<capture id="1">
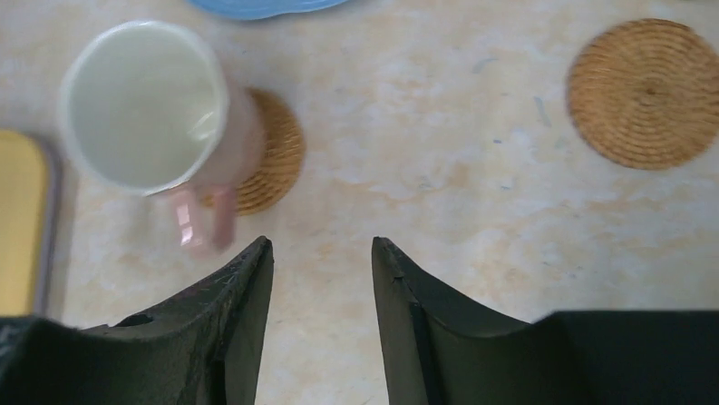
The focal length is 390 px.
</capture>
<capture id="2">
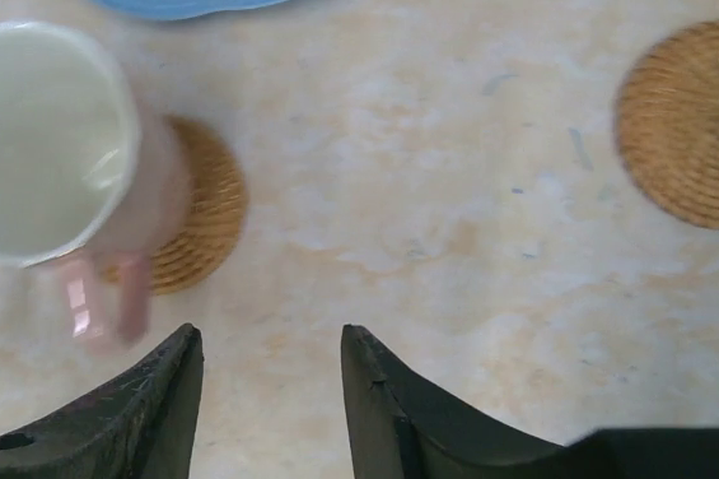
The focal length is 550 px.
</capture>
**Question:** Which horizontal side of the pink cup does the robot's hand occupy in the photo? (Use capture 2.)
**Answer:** right

